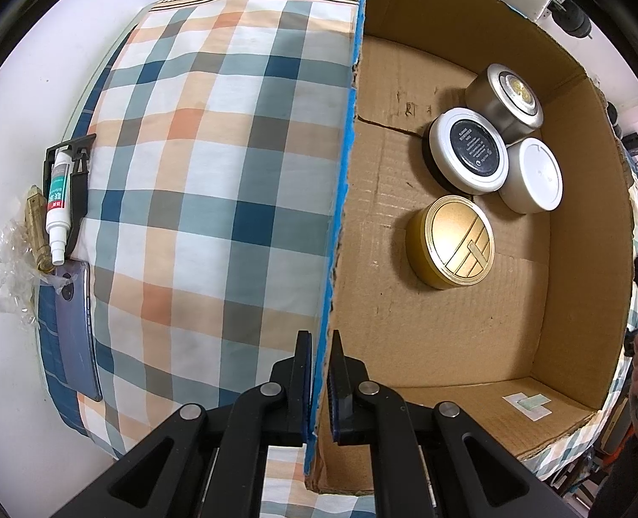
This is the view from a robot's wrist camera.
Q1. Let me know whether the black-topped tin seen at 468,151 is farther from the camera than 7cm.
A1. yes

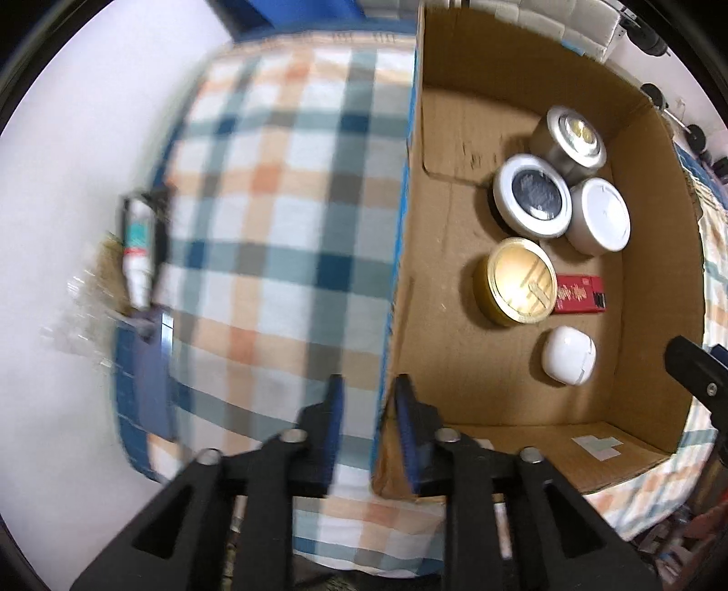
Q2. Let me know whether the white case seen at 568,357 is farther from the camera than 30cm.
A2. no

